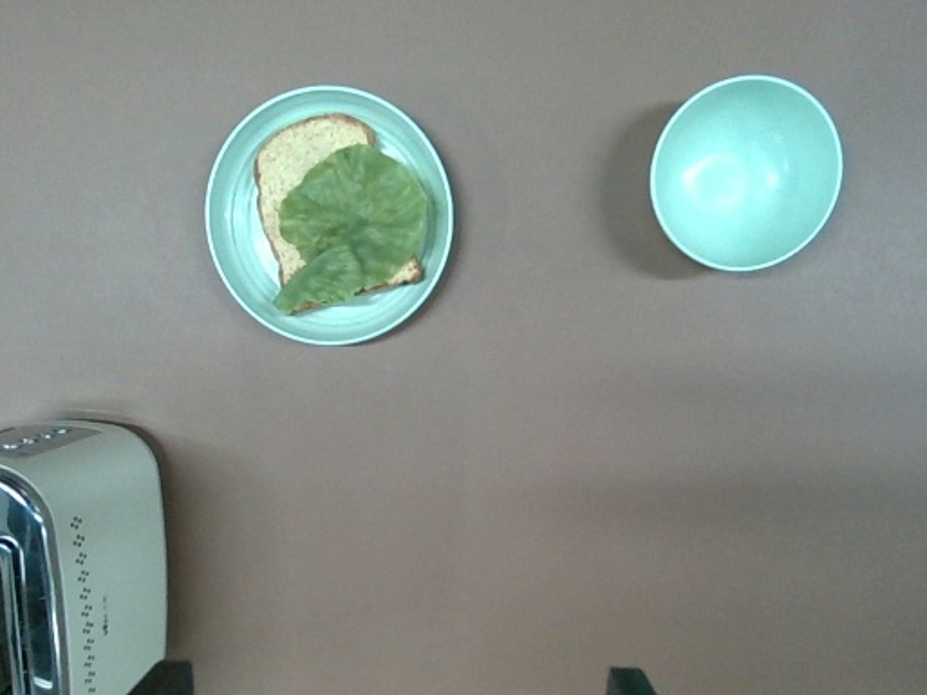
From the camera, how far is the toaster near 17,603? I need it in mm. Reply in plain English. The toaster near 17,603 has a depth from the camera of 477 mm.
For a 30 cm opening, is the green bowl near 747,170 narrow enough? Yes
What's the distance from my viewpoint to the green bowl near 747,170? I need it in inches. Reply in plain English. The estimated depth of the green bowl near 747,170 from the camera is 21.4 in.
